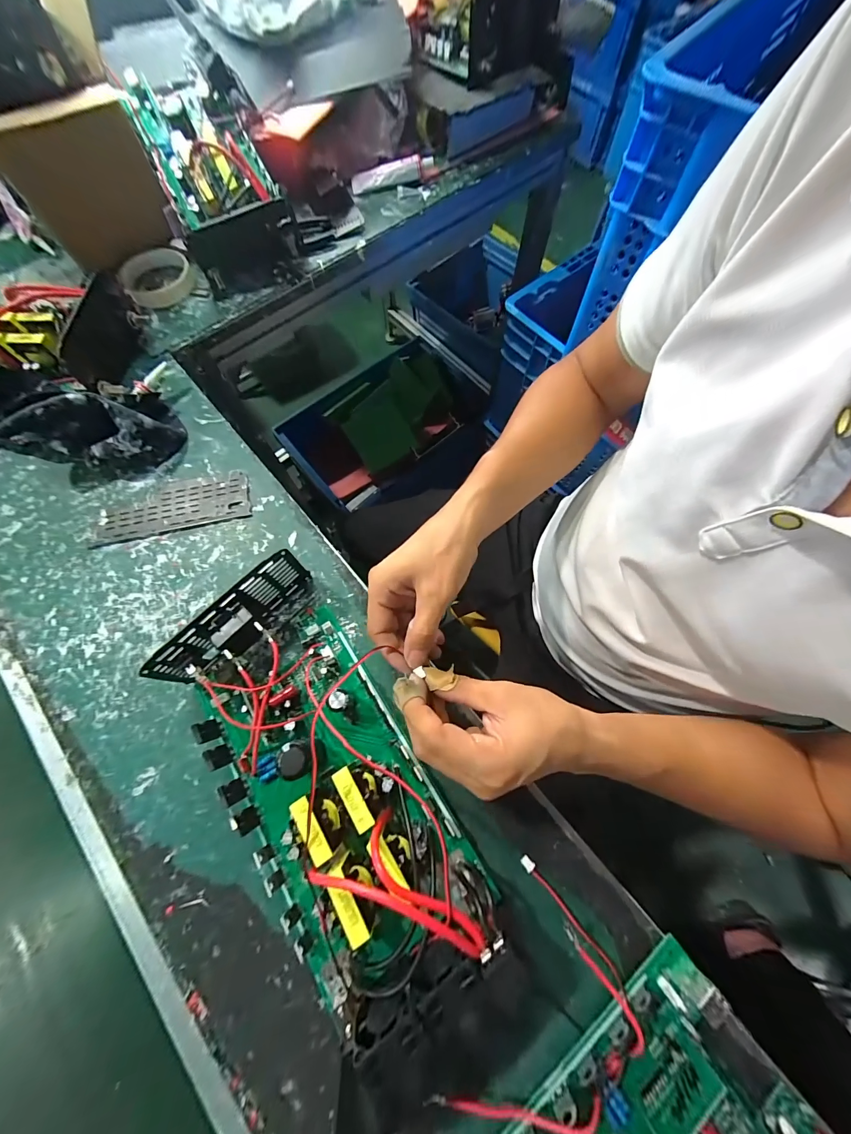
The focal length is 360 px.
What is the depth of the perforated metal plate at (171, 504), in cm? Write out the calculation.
Opposite edges: (97, 524), (250, 491)
Real size ≈ 15.9 cm
Size in the image = sqrt((250 - 97)^2 + (524 - 491)^2) = 157 px
Depth = focal length * real size / size in the image = 360 * 15.9 / 157 = 36.5 cm
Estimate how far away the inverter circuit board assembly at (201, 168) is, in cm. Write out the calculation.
Opposite edges: (129, 66), (229, 295)
Real size ≈ 31.8 cm
Size in the image = sqrt((229 - 129)^2 + (295 - 66)^2) = 250 px
Depth = focal length * real size / size in the image = 360 * 31.8 / 250 = 45.8 cm
